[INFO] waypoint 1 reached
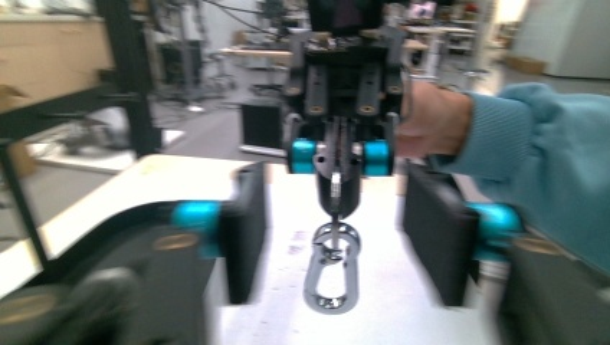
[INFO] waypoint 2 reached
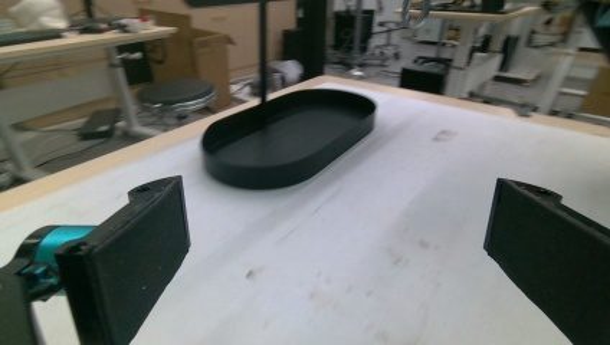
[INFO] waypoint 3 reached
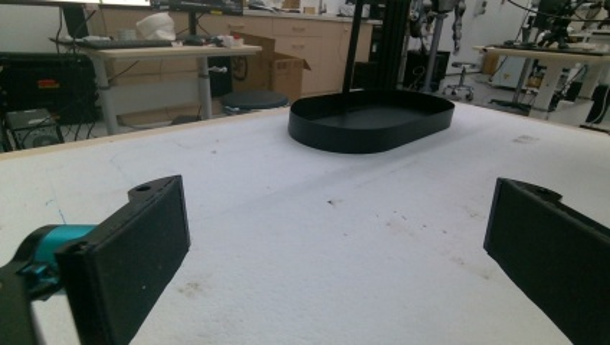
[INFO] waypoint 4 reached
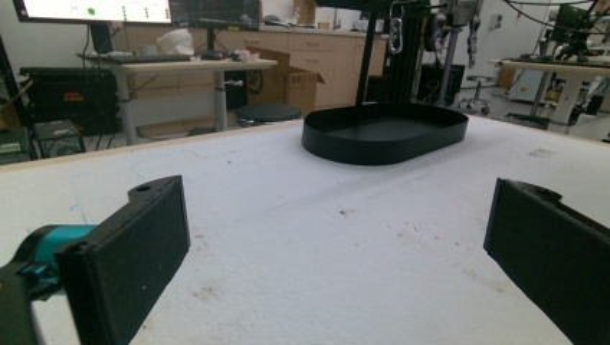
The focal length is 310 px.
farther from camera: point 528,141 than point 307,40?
no
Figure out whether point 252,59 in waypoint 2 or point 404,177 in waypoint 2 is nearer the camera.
point 404,177 in waypoint 2
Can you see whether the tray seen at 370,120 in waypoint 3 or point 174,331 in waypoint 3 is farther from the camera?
the tray seen at 370,120 in waypoint 3
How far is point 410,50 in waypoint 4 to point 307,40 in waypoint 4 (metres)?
1.49 meters
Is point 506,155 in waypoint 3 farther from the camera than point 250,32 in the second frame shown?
no
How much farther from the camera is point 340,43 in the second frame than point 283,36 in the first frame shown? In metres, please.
1.74 meters
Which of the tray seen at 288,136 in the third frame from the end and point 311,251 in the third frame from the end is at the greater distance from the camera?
the tray seen at 288,136 in the third frame from the end
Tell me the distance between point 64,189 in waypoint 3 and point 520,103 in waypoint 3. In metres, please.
4.26 meters
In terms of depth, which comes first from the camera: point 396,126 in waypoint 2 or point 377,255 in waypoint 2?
point 377,255 in waypoint 2
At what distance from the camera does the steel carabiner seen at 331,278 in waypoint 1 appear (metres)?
0.35 meters
